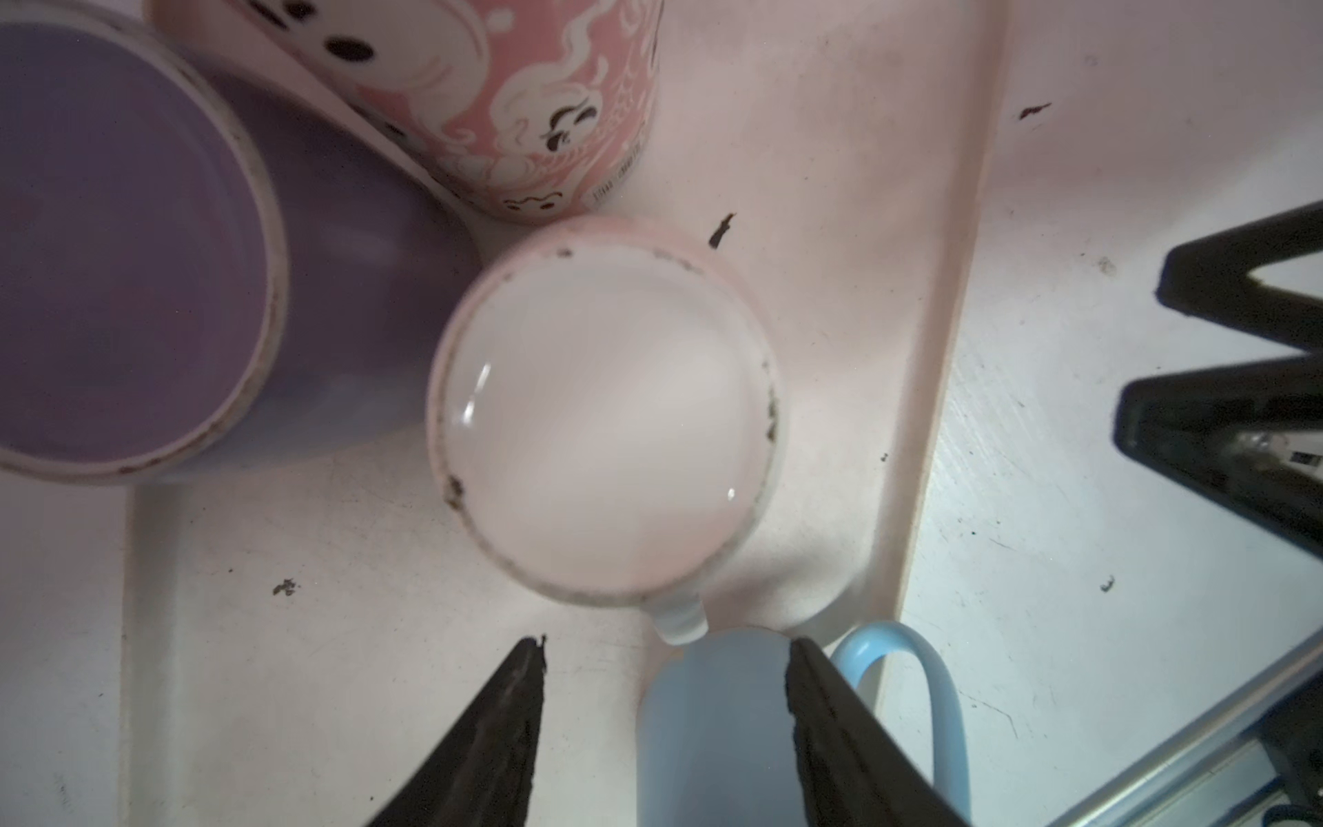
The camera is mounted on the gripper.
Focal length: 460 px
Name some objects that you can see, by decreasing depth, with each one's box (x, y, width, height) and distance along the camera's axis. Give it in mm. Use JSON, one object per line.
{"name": "white tray", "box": [121, 0, 888, 827], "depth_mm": 172}
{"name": "pink ghost mug", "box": [225, 0, 438, 223], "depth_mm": 91}

